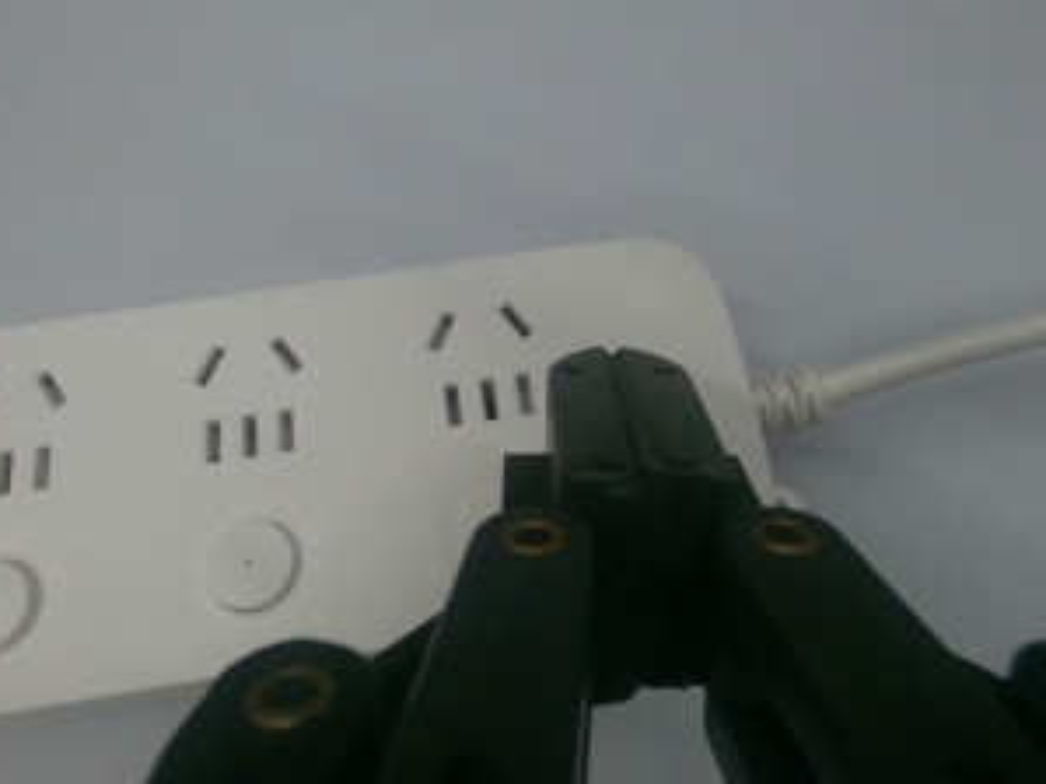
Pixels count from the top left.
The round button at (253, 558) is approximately 14 millimetres in width.
